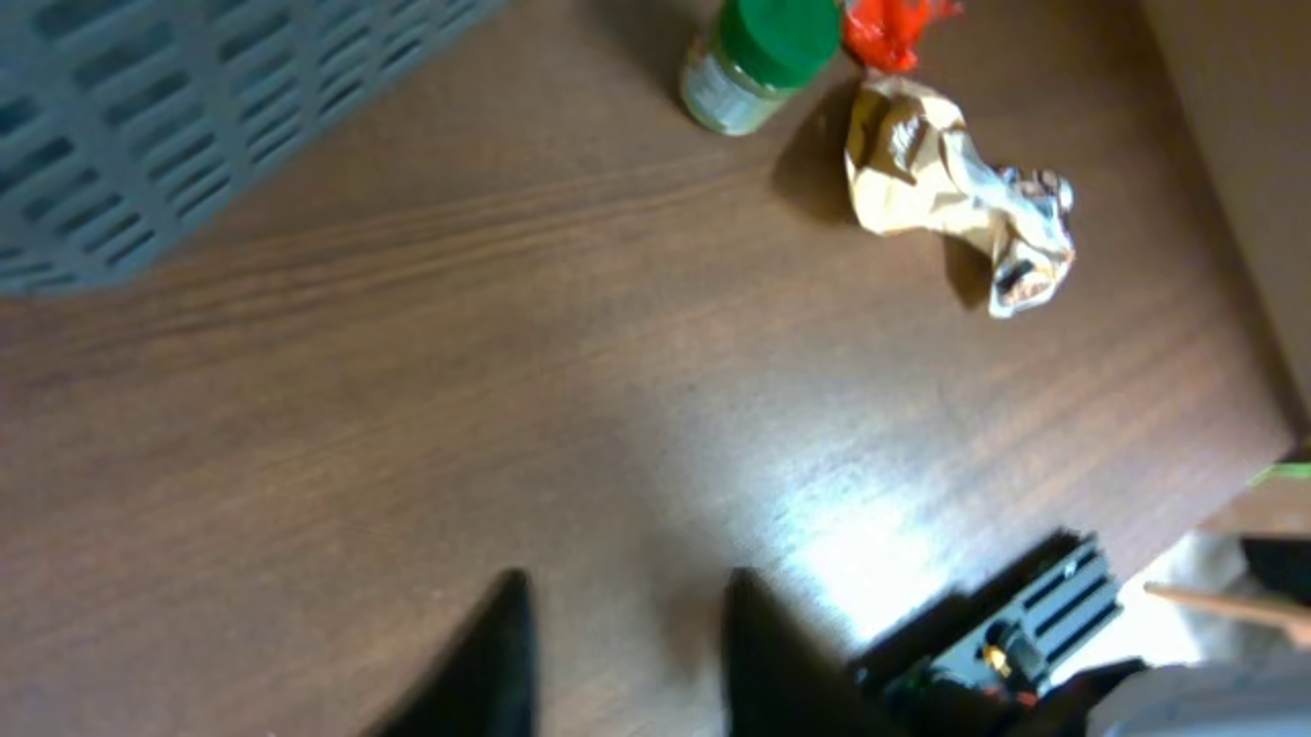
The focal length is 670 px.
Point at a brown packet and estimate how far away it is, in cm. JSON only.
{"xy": [926, 185], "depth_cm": 44.7}
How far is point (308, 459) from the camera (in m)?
0.319
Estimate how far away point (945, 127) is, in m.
0.461
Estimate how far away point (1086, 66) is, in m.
0.591
